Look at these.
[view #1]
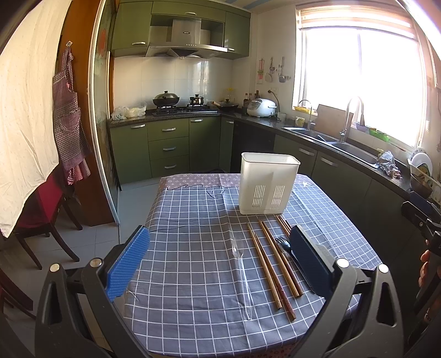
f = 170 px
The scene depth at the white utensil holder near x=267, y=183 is 40.5cm.
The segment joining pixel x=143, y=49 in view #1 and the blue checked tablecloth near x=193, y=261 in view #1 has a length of 211.9cm.
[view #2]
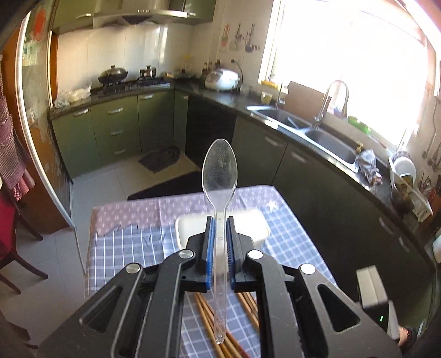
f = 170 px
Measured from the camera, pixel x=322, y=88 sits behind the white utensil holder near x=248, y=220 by 75.6cm.
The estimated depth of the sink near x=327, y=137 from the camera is 97.4cm.
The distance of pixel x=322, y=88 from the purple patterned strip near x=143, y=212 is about 146.4cm.
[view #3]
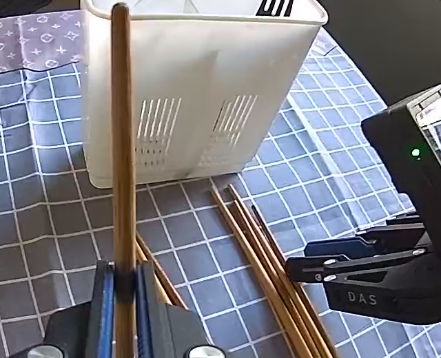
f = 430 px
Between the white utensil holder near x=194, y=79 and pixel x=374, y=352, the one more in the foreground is the white utensil holder near x=194, y=79.
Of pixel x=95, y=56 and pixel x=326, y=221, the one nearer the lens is pixel x=95, y=56.
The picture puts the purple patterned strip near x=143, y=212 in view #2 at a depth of 43.3cm.
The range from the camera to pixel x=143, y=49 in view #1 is 135.9cm.
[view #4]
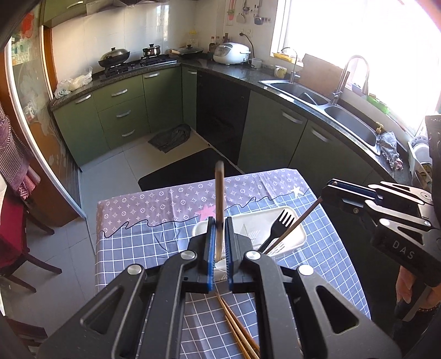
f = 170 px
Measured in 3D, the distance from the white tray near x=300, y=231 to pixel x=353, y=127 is 101.3cm.
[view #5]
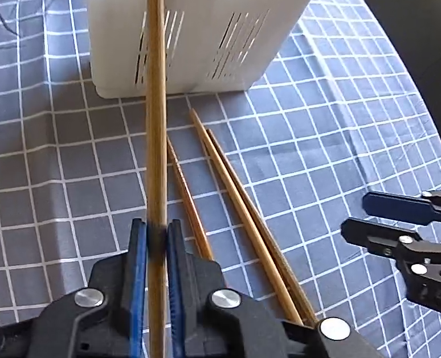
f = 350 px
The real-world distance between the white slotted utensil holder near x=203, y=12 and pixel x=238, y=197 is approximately 13.0cm.
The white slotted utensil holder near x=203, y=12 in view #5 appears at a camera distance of 18.4cm.
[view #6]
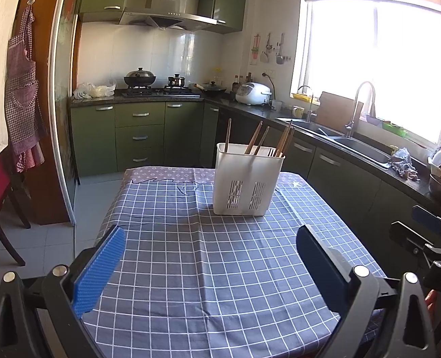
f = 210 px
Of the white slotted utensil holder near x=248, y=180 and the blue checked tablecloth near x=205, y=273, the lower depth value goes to the blue checked tablecloth.
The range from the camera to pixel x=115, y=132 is 164.2cm.
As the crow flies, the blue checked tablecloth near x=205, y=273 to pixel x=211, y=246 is 6.8cm.
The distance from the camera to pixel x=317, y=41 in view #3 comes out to 52.9cm.
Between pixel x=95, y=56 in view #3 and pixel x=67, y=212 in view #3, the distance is 13.0cm.
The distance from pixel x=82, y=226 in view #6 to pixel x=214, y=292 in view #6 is 137.1cm.
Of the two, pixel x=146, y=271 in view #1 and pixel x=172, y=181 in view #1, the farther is pixel x=172, y=181 in view #1.
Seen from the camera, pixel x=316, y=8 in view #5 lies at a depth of 36.7cm.
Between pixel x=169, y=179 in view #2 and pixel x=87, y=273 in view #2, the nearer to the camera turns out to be pixel x=87, y=273 in view #2.
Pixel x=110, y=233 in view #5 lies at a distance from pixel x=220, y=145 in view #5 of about 10.5cm.
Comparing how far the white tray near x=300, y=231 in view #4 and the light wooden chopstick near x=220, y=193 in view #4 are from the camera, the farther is the white tray.
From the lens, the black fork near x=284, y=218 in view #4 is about 23.1cm away.
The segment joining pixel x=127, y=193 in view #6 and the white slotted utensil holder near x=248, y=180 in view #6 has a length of 31.2cm.
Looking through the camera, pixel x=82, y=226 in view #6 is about 124.0cm away.
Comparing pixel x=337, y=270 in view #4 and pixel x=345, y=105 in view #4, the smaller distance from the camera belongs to pixel x=337, y=270 in view #4.
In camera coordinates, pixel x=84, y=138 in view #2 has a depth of 116.4cm.
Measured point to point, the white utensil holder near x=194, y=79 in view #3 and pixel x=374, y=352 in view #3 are 24.1cm apart.
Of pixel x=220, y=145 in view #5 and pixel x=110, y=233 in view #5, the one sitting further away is pixel x=220, y=145 in view #5.
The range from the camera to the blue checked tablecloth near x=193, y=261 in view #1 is 31.4cm.
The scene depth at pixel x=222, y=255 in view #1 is 33.1cm.
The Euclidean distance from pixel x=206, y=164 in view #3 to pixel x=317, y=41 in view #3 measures 29.8cm.
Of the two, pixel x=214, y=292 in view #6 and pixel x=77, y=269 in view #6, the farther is pixel x=214, y=292 in view #6.
